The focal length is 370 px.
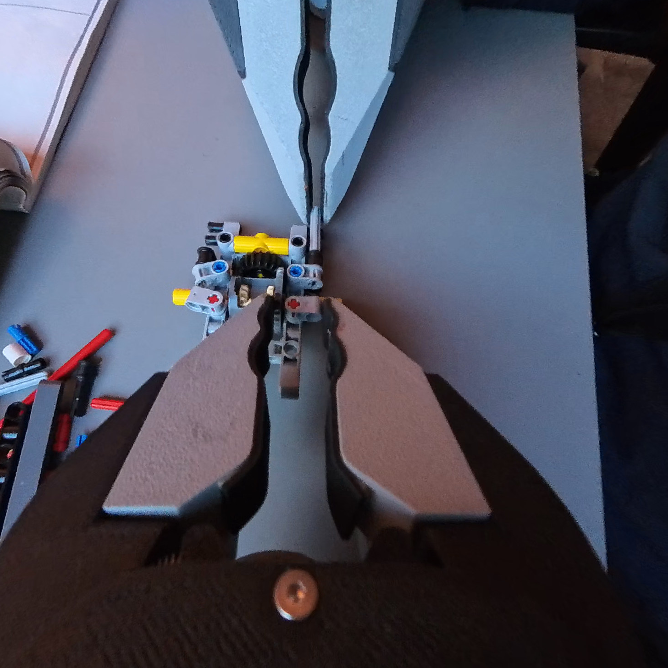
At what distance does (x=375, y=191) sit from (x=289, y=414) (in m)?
0.127

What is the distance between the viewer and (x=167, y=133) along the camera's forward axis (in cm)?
20.0

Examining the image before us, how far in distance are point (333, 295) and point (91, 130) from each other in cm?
16.5

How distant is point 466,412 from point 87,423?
0.492ft

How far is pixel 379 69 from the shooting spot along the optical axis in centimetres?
14.8

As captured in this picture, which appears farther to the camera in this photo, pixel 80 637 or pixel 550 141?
pixel 550 141

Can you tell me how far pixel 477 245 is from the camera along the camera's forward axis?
0.655 feet

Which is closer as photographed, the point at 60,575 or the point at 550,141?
the point at 60,575

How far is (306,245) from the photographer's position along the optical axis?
0.562 ft

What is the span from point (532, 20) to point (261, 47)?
0.217 metres

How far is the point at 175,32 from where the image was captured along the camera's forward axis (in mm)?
224

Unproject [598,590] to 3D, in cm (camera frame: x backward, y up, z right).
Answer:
(-5.8, -3.7, 3.8)

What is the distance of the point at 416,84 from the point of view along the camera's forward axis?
0.231 meters

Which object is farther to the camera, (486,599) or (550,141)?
(550,141)

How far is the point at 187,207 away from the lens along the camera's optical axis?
187 mm

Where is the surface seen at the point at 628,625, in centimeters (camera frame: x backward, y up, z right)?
(-5.4, -4.0, 3.9)

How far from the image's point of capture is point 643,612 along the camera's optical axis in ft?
0.629

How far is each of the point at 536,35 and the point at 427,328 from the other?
0.728ft

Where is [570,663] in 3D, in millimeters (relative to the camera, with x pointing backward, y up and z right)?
(-47, -39, 28)

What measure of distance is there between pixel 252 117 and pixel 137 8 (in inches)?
4.62

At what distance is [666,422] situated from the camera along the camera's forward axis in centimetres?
17.4
